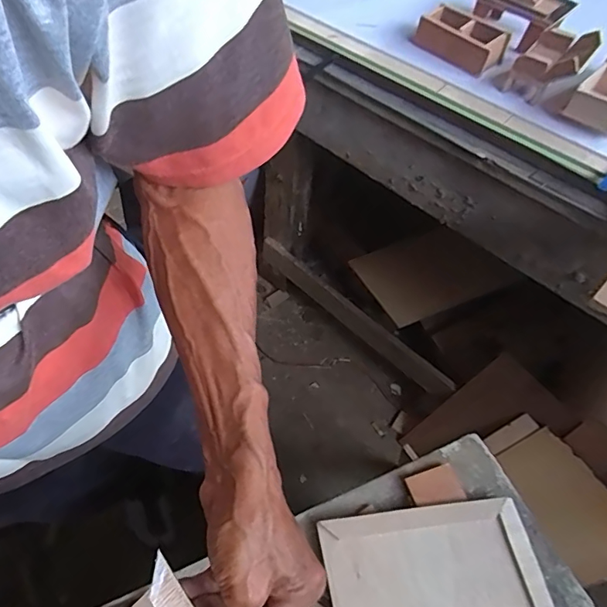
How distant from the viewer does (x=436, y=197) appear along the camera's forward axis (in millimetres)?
805

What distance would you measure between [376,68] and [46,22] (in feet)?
2.117

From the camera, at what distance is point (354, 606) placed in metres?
0.491

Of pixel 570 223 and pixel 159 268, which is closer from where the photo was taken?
pixel 159 268

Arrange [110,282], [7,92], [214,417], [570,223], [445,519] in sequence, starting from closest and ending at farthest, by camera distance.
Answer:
[7,92]
[214,417]
[110,282]
[445,519]
[570,223]

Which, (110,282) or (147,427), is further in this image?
(147,427)

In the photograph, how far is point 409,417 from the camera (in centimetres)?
121.7

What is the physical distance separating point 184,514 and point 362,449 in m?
0.441

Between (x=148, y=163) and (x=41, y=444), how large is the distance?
0.917 feet

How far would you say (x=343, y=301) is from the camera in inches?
46.88

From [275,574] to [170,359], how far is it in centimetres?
29.3

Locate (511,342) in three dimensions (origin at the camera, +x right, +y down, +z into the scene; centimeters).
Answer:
(51.7, 10.6, 136.3)

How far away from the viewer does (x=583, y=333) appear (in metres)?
1.290

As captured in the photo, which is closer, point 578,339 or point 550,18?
point 550,18

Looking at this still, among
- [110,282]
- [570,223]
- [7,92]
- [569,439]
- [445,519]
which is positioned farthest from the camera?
[569,439]

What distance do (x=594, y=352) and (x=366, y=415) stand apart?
0.549 metres

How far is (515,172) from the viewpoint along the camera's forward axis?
2.249 feet

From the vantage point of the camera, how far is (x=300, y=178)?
1050 mm

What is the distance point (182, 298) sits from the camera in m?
0.324

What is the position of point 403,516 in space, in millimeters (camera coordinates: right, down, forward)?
(104, 236, 548)

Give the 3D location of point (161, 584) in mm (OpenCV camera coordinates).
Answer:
(-89, 177, 287)

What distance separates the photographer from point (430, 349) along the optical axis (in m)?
1.185

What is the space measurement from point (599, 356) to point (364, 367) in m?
0.534
